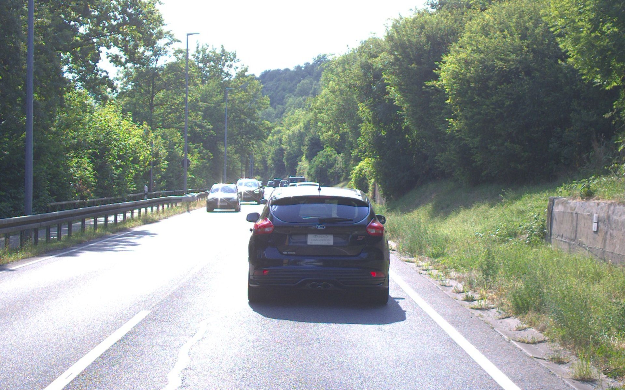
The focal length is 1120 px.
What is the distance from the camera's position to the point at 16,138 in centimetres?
3653

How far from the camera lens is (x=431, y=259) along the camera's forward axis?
72.1 ft

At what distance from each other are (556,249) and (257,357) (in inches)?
396

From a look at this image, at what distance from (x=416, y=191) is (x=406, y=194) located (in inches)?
20.6

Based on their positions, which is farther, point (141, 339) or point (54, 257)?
point (54, 257)

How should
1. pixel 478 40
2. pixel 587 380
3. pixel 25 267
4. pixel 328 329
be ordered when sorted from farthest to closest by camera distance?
pixel 478 40
pixel 25 267
pixel 328 329
pixel 587 380

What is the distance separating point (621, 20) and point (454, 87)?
13813 mm

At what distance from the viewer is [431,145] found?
163ft

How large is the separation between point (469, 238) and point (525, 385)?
16497mm

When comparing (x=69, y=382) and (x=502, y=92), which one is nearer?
(x=69, y=382)

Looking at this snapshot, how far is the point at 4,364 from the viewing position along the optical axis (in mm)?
9322

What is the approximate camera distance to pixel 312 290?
13.5m

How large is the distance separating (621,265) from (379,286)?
4.53 meters

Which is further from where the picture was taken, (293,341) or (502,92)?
(502,92)

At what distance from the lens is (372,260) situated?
13.2m

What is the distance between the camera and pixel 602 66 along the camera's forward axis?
950 inches

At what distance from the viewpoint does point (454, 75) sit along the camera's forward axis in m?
35.4

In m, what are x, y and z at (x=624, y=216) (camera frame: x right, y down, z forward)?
(4.58, 0.36, 16.30)

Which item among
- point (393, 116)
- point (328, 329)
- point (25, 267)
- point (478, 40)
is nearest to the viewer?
point (328, 329)

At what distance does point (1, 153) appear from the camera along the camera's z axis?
3537 cm

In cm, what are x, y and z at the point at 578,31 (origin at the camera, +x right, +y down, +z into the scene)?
(621, -368, 2580)

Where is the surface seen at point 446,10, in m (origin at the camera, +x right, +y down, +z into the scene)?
(5.48, -7.23, 44.92)

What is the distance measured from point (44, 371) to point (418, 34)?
34033 millimetres
